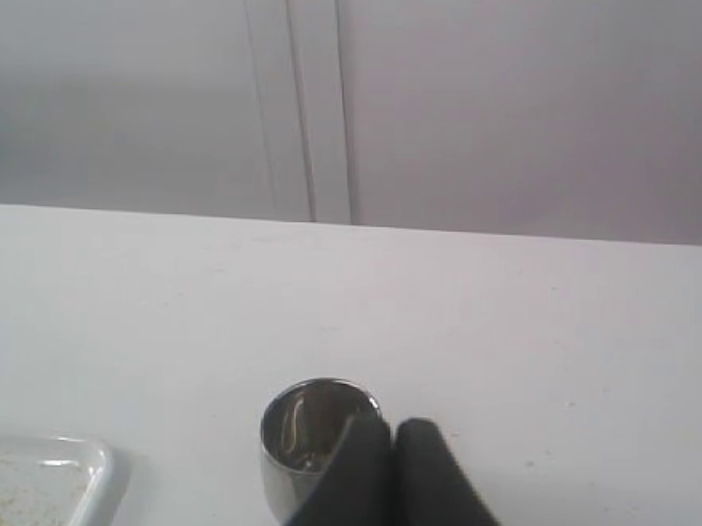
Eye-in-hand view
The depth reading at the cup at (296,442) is 48 cm.
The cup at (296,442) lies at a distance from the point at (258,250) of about 27 cm.
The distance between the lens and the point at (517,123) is 110 cm.
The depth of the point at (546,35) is 101 cm.
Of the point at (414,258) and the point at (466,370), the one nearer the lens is the point at (466,370).
